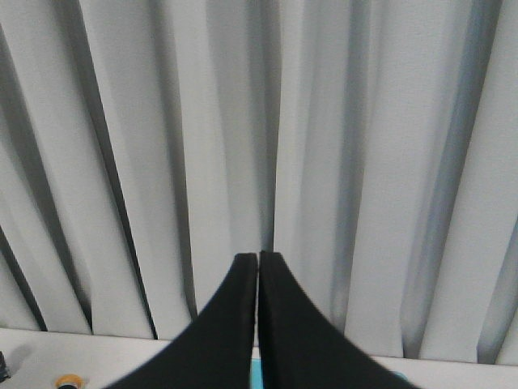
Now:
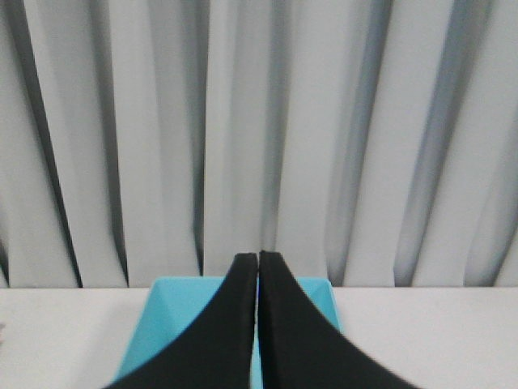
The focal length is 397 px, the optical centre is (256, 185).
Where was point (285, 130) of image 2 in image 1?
[359, 205]
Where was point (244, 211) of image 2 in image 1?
[314, 281]
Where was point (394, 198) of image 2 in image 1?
[483, 281]
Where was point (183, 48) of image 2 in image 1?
[254, 131]
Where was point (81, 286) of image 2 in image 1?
[156, 338]
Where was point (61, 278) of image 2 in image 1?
[137, 329]
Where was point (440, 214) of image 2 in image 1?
out of view
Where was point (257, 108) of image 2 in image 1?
[330, 186]
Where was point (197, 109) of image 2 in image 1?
[268, 185]
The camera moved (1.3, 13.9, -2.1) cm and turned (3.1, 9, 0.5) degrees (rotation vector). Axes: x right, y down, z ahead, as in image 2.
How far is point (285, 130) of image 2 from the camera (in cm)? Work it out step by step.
Match in image 1: (359, 205)
Lens distortion: small
With the camera's turn undone = (359, 205) rotated by (-3.1, -9, -0.5) degrees = (295, 225)
Shift in y = 225 - 130 = 95 px
Pixels from centre = 225 - 185 = 40 px
Depth = (focal length × move down - pixels from centre × move ahead) / shift = (397 × 13.9 - 40 × (-2.1)) / 95 = (5518.3 - (-84)) / 95 = 5602.3 / 95 = 59.0 cm
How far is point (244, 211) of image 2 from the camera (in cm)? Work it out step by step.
Match in image 1: (314, 281)
Lens distortion: small
With the camera's turn undone = (314, 281) rotated by (-3.1, -9, -0.5) degrees = (253, 303)
Shift in y = 303 - 211 = 92 px
Pixels from centre = 303 - 185 = 118 px
Depth = (focal length × move down - pixels from centre × move ahead) / shift = (397 × 13.9 - 118 × (-2.1)) / 92 = (5518.3 - (-247.8)) / 92 = 5766.1 / 92 = 62.7 cm
